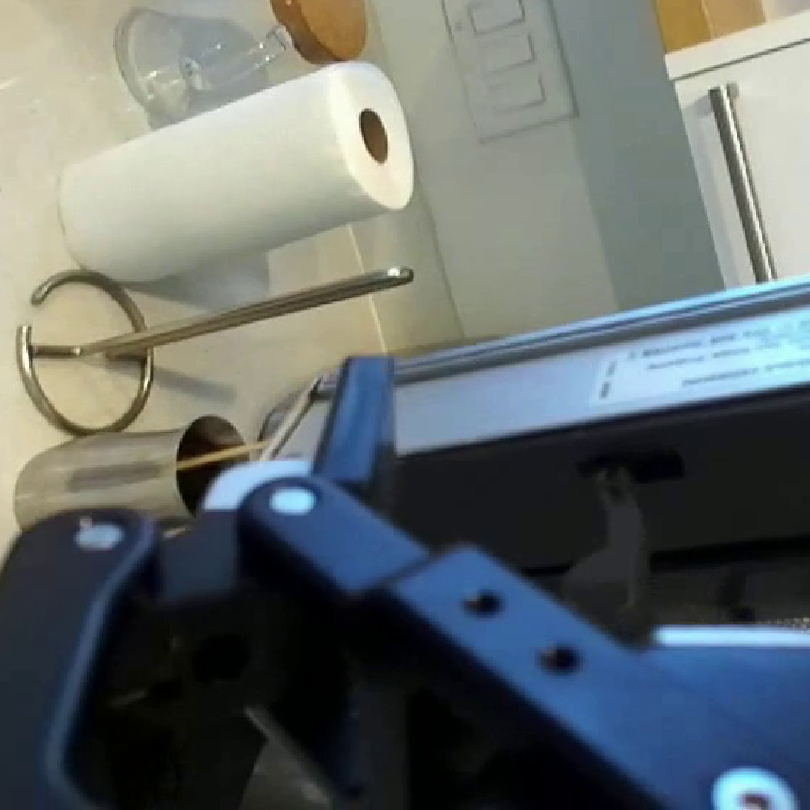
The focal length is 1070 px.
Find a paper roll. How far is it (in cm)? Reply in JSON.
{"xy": [284, 165], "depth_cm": 80.1}
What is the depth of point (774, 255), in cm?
83.4
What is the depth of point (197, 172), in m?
0.83
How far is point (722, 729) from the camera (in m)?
0.07
